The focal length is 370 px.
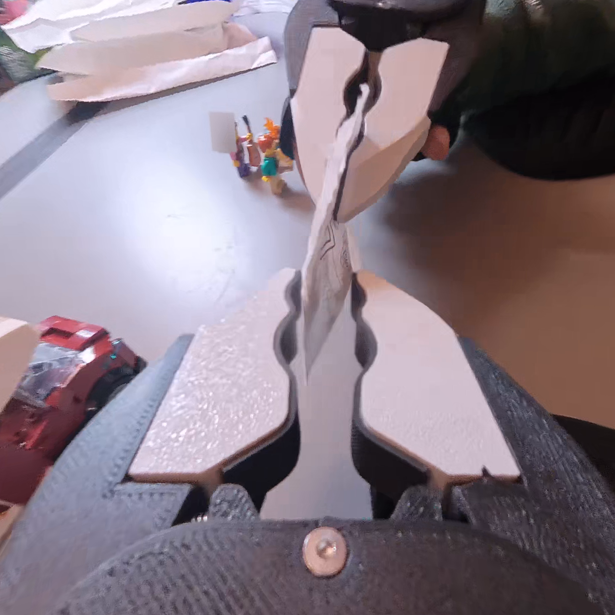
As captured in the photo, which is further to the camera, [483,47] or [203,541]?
[483,47]

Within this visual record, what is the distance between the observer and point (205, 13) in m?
0.45

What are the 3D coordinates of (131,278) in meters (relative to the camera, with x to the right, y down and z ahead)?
(-0.118, -0.021, 0.256)

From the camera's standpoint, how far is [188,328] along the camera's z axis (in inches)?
8.74

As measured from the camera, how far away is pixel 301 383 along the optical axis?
0.619ft

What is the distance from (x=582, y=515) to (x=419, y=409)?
1.17 inches

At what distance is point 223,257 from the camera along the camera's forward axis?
25.5 cm

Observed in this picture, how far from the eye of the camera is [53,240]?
29.7cm

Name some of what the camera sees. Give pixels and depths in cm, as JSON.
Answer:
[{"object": "white paper scrap", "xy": [328, 288], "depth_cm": 13.5}]

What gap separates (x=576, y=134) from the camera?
24.5 cm

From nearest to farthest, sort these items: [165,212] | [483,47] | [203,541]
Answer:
[203,541] → [483,47] → [165,212]

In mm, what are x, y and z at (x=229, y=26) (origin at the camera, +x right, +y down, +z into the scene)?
(-113, -413, 536)

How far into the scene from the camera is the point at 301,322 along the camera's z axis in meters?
0.13

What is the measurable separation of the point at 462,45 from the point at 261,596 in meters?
0.20

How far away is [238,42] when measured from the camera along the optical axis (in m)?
0.52

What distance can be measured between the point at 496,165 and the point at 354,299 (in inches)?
8.82

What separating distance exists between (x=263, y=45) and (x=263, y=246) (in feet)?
1.15
